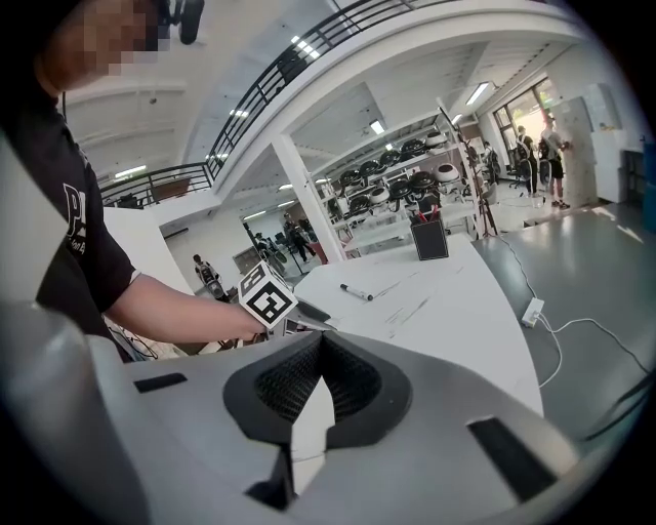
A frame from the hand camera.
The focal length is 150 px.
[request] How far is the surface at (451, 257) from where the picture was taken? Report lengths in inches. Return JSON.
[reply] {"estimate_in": 14.5}
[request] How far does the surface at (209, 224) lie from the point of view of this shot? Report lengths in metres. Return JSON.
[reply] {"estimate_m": 4.016}
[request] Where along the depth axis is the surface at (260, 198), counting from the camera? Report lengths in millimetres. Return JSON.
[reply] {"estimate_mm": 4546}
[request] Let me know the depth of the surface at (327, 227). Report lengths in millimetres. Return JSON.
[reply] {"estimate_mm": 2344}
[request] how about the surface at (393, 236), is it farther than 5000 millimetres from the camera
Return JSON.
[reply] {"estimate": false}
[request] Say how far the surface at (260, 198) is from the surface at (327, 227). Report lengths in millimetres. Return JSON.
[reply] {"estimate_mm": 3376}
